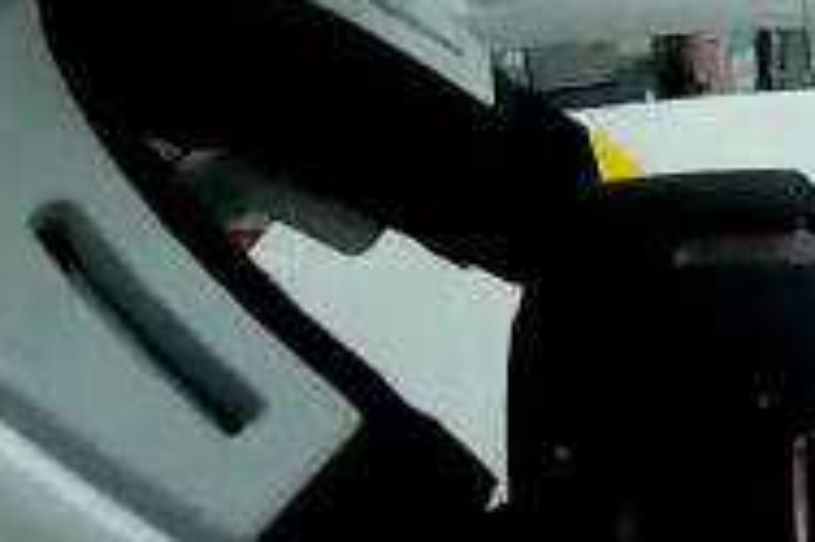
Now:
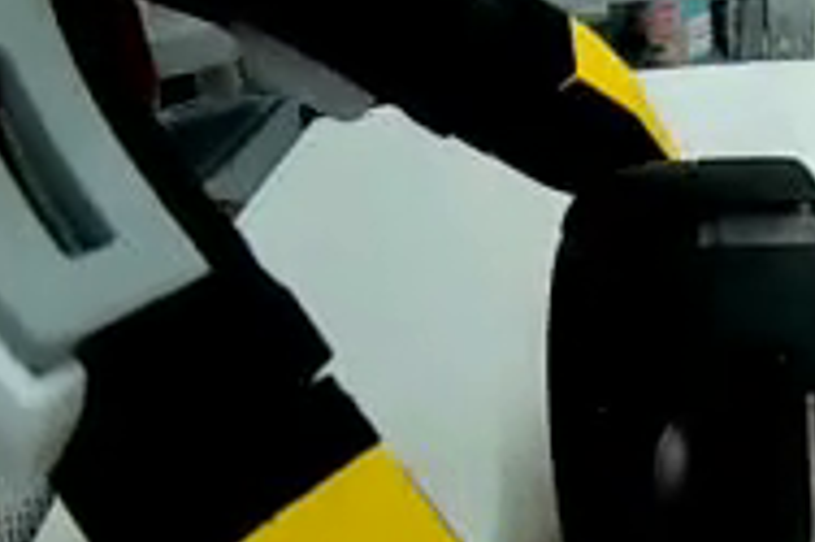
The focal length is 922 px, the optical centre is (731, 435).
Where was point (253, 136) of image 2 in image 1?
hidden
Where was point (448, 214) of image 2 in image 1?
hidden
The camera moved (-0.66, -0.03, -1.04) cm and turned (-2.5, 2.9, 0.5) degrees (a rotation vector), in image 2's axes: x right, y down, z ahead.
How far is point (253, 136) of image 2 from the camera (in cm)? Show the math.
Match in image 1: hidden, so can't triangulate
Estimated depth ≈ 120.7 cm
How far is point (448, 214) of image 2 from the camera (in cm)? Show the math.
Match in image 1: hidden, so can't triangulate
Estimated depth ≈ 30.9 cm
